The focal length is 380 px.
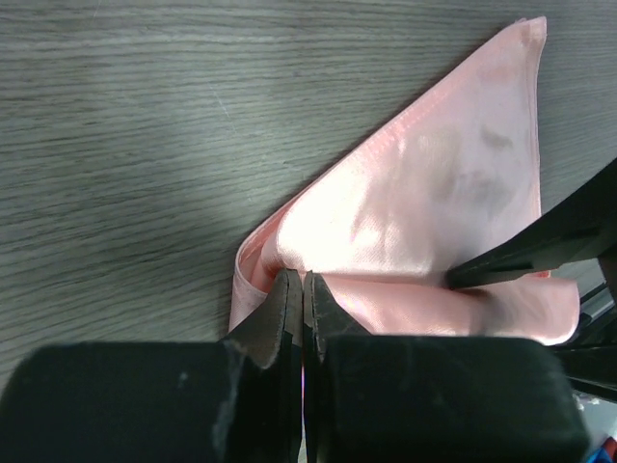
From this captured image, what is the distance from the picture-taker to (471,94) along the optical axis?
0.178 m

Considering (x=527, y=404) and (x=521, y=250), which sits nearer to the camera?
(x=527, y=404)

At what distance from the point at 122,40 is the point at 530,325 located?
242 millimetres

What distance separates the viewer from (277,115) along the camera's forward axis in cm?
12.9

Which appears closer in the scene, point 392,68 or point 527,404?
point 527,404

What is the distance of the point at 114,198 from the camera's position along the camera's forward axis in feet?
0.361

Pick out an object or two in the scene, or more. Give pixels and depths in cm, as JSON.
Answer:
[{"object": "napkin", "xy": [434, 212], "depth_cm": 18.8}]

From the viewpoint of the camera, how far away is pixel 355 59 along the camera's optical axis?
139 mm

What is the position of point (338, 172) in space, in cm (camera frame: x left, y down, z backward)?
(-1.2, -2.4, -14.9)

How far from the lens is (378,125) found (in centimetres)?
15.5

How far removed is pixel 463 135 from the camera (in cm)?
18.3

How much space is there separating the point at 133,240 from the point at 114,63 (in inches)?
1.99

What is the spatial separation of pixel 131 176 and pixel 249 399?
9.1 cm

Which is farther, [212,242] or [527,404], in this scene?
[212,242]

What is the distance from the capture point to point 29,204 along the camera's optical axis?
0.325 ft

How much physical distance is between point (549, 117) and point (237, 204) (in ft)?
0.659

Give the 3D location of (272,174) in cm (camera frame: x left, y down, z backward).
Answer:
(1.3, -2.1, -13.6)

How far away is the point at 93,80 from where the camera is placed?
98 mm
